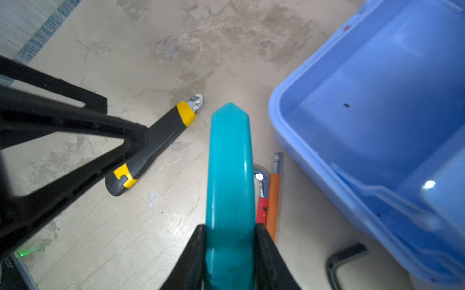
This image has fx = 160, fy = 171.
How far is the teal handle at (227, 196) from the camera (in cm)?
8.9
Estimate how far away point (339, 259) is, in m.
0.155
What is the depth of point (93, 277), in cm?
20.0
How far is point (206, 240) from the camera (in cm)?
8.3
